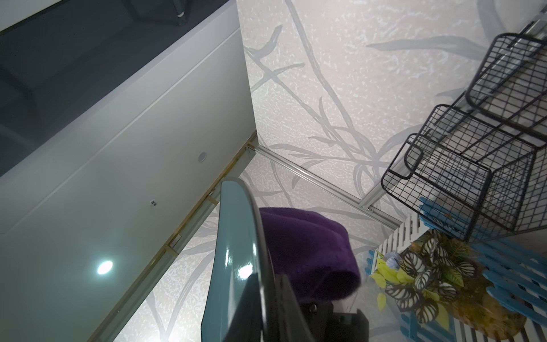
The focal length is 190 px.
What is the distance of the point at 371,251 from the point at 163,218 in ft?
7.20

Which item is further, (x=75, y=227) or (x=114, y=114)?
(x=75, y=227)

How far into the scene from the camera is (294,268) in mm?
142

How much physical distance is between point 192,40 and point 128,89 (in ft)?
2.11

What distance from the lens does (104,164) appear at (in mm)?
1421

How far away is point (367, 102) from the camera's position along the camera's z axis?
0.49 m

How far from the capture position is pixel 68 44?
163.1 cm

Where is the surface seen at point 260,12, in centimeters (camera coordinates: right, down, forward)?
(-1.7, -37.6, 48.4)

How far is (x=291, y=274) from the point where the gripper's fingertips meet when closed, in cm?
5.1

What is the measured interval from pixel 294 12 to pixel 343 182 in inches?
22.90

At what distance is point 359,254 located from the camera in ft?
2.47

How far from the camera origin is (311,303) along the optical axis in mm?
180

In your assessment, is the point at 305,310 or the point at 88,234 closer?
the point at 305,310

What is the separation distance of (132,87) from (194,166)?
105.0cm

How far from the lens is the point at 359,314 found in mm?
179

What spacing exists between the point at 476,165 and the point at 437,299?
0.942 feet

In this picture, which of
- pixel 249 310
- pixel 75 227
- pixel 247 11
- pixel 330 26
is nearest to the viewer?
pixel 249 310

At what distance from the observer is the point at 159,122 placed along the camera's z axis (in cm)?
163.9

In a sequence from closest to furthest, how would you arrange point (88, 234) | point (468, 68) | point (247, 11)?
point (468, 68), point (247, 11), point (88, 234)

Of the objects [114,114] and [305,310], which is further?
[114,114]

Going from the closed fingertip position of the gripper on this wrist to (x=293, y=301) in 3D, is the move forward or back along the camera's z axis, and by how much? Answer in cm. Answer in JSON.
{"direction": "back", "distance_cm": 1.7}

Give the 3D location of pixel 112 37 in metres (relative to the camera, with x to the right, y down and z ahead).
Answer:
(-1.384, -1.129, 1.720)

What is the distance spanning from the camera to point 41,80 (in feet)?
5.11

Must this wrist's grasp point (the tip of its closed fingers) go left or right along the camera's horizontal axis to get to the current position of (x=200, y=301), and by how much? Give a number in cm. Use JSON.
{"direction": "left", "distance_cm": 25.5}

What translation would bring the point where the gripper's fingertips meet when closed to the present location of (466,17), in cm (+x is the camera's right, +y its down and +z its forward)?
(30.9, -27.8, 20.8)

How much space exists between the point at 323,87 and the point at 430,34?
23.8cm

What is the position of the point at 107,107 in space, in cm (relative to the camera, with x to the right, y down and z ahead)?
(-107.5, -40.6, 129.3)
